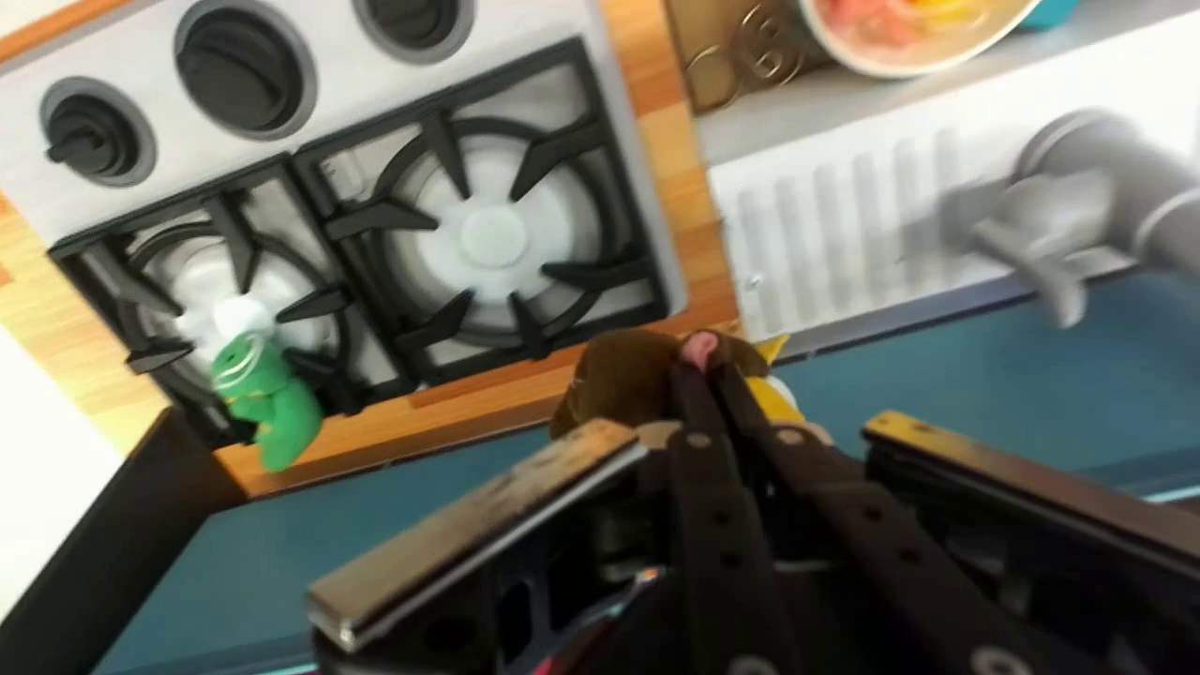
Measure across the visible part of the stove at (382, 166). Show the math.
Physical span ~ 28.2 cm
Endpoints: (58, 263), (626, 94)
Span in the image = sqrt((626 - 58)**2 + (263 - 94)**2) = 593 px
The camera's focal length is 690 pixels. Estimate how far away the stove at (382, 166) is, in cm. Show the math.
Distance = focal length * physical span / span in the image = 690 * 28.2 / 593 = 32.8 cm
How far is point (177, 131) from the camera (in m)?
0.31
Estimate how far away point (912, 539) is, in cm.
9.0
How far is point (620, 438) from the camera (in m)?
0.12
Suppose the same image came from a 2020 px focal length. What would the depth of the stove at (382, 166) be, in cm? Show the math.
Distance = focal length * physical span / span in the image = 2020 * 28.2 / 593 = 96.1 cm
